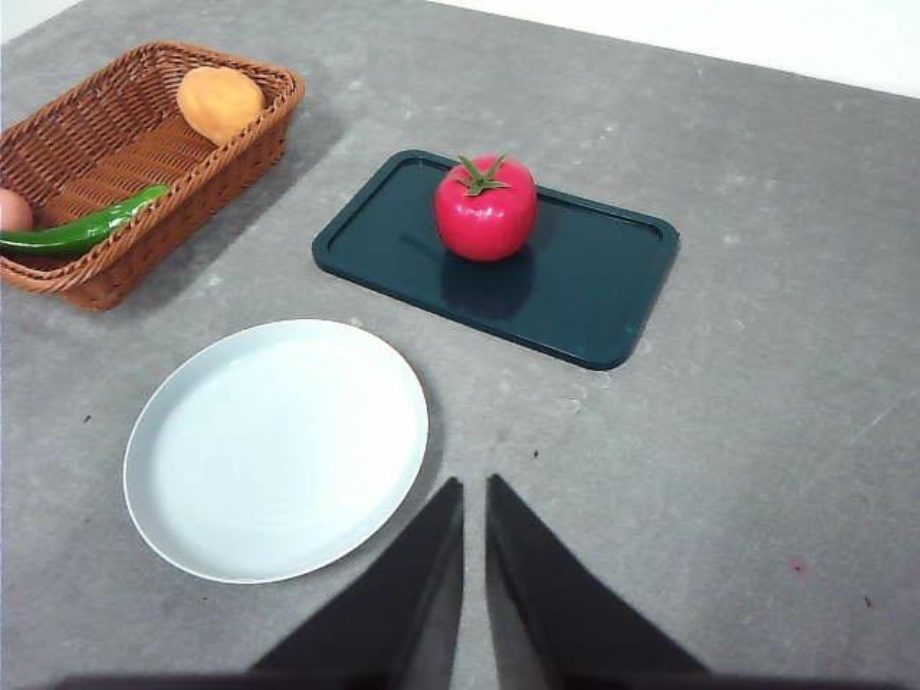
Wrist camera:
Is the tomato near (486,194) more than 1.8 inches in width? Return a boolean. True
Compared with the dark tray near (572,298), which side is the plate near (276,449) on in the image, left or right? left
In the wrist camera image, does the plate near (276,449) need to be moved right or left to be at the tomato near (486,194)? right
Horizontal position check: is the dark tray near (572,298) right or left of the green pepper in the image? right
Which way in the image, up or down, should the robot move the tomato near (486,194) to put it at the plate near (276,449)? down
